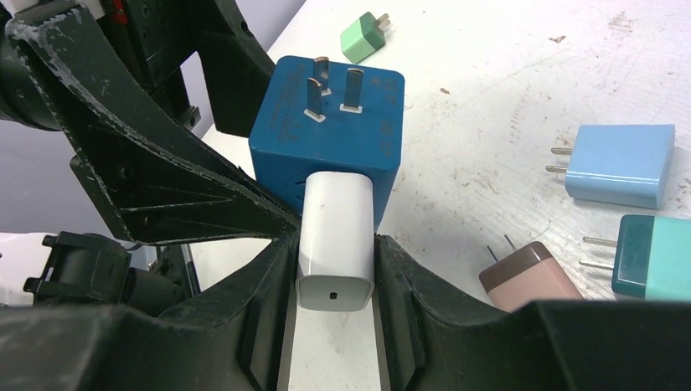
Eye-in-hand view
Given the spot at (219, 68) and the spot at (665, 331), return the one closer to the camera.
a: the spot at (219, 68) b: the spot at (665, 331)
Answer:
b: the spot at (665, 331)
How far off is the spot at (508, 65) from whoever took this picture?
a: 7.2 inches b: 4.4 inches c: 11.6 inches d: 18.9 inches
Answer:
c: 11.6 inches
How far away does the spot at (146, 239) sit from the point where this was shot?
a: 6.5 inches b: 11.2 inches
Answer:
a: 6.5 inches
